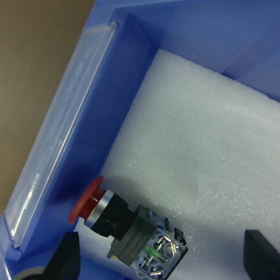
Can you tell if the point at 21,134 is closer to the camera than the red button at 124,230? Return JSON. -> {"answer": false}
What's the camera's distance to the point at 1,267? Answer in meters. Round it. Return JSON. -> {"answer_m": 0.18}
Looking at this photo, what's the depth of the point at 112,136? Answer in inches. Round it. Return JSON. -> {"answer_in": 8}
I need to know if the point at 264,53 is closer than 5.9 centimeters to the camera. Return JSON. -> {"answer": false}
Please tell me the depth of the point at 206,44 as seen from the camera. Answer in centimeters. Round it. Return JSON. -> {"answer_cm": 16}
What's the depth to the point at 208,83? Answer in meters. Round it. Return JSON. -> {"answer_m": 0.21}
